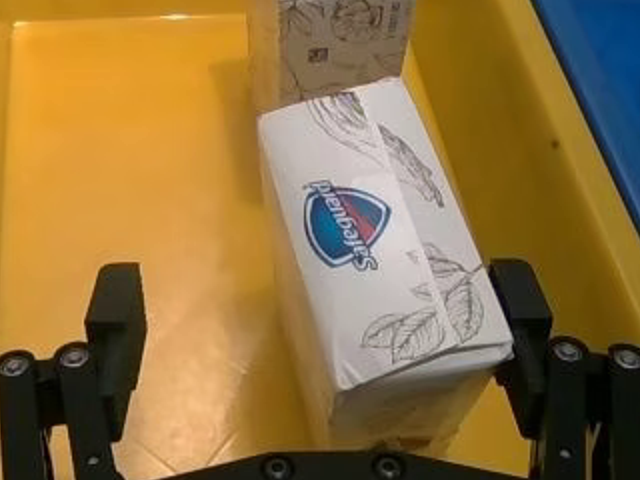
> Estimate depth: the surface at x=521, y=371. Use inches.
6.2 inches, roughly.
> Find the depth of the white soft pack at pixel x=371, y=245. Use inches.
Estimated at 5.9 inches.
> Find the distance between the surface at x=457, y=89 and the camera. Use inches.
I'd estimate 11.5 inches.
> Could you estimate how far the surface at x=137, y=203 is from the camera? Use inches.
About 10.8 inches.
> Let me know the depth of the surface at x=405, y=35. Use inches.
It's about 8.3 inches away.
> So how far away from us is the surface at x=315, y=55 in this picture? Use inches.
It's about 8.2 inches away.
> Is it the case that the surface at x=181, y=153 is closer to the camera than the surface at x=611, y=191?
nope
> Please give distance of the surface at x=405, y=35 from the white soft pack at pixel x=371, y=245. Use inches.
Around 3.4 inches, point to point.
